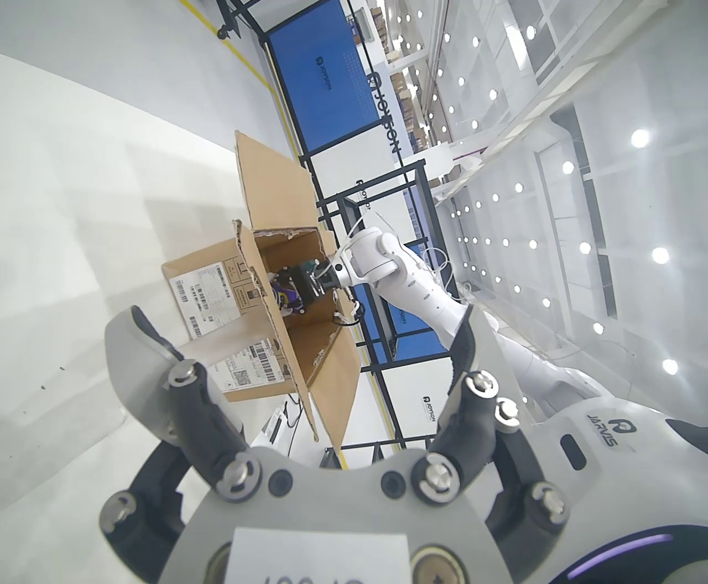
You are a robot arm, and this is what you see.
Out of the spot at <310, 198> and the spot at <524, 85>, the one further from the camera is the spot at <524, 85>.
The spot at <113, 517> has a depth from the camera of 61 millimetres.
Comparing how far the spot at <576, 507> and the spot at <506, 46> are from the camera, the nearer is the spot at <576, 507>.
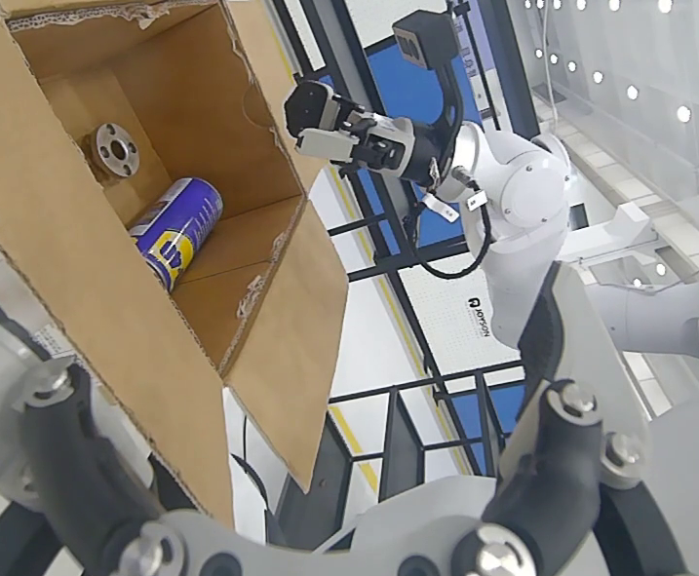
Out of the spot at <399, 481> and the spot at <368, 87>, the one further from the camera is the spot at <399, 481>.
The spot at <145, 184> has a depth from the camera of 494 millimetres.
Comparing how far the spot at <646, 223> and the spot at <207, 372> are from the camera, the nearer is the spot at <207, 372>.
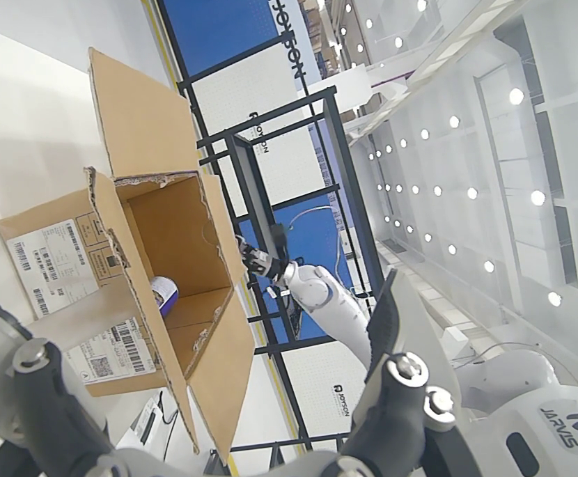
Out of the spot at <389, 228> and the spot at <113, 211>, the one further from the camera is the spot at <389, 228>.
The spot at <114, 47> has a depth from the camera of 2139 millimetres.
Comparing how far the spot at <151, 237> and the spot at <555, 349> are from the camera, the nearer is the spot at <151, 237>.
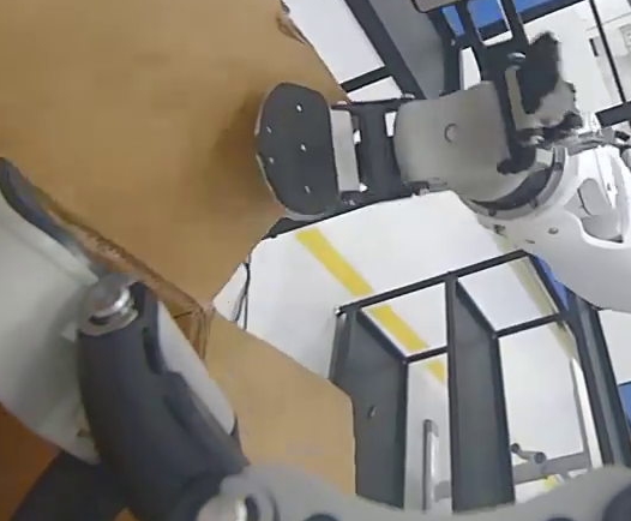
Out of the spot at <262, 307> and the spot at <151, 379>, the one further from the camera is the spot at <262, 307>.
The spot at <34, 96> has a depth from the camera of 230 millimetres.
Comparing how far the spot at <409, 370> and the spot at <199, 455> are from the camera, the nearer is the spot at <199, 455>.
